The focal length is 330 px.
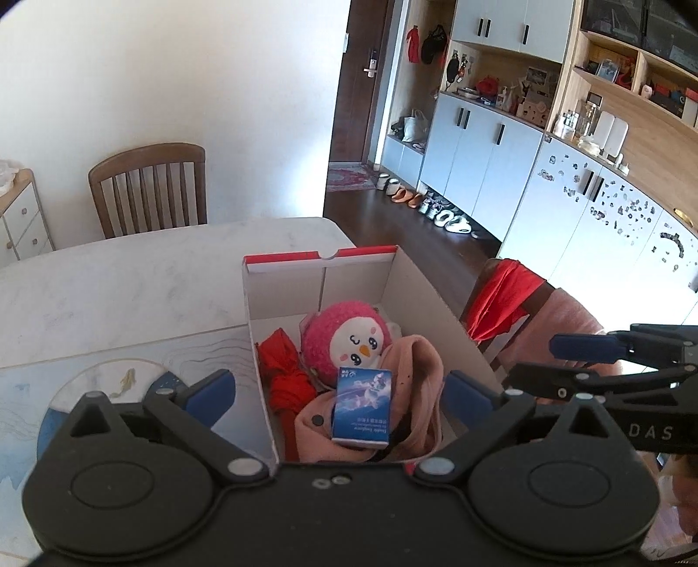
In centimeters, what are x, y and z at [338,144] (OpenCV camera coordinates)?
(-4.7, -150.0, 294.3)

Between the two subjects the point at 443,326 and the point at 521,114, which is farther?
the point at 521,114

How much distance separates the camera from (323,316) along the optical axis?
35.2 centimetres

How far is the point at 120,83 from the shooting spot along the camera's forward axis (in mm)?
746

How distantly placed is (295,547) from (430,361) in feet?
0.921

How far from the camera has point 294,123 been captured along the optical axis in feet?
3.808

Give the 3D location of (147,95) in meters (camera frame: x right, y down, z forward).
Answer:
(-0.696, -0.716, 0.829)

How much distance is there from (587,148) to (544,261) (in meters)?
0.735

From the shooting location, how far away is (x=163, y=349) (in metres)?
0.380

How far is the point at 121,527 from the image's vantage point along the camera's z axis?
35mm

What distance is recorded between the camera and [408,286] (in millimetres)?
419

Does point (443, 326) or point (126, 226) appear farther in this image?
point (126, 226)

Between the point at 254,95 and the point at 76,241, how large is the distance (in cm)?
95.5

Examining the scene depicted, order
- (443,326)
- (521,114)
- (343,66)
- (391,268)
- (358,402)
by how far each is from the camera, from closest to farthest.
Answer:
(358,402), (443,326), (391,268), (521,114), (343,66)

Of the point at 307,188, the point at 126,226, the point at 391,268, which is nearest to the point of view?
the point at 391,268

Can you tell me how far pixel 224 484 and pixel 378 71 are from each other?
327.8 cm

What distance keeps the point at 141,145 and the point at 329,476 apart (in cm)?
130.1

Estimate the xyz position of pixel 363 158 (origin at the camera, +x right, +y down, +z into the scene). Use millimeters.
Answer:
(205, -1423, 3114)

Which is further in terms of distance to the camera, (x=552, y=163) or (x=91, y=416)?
(x=552, y=163)

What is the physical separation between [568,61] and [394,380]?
1.995 m

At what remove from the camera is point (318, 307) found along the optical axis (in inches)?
18.16

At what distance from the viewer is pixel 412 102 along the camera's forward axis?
8.622 feet

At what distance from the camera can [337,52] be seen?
1.009 meters
